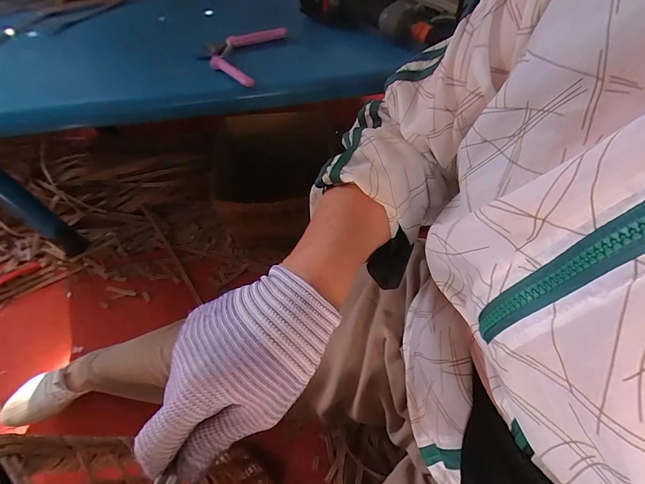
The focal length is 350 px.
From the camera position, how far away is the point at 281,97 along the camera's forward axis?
0.55 meters

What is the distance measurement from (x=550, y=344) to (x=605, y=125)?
114 mm

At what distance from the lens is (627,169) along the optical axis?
0.14 meters

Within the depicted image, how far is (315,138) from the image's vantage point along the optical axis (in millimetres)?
1020

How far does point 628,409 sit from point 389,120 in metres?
0.27

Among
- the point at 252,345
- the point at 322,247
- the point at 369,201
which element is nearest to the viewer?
the point at 252,345

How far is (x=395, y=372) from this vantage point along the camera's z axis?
1.335ft

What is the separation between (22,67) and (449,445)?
93.0 centimetres

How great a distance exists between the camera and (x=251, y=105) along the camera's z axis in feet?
1.84

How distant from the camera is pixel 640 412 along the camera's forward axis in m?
0.13

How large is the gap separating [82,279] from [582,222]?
1.11 m

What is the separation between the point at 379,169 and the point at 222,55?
1.307 ft

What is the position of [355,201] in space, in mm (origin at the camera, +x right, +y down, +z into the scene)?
(26, -33, 281)

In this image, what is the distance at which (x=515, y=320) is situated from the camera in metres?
0.17

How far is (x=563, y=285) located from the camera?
0.509ft

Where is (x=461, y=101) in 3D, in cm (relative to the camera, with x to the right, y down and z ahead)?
(10.3, -10.4, 25.8)

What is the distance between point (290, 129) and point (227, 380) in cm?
85.3

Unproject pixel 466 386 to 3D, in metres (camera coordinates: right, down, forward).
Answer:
(0.121, 0.121, 0.292)

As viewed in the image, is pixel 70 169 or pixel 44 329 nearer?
pixel 44 329

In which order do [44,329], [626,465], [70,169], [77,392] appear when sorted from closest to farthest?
[626,465] → [77,392] → [44,329] → [70,169]

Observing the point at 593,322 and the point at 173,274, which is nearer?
the point at 593,322

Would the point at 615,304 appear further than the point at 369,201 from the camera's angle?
No

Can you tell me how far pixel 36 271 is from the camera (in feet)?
3.11
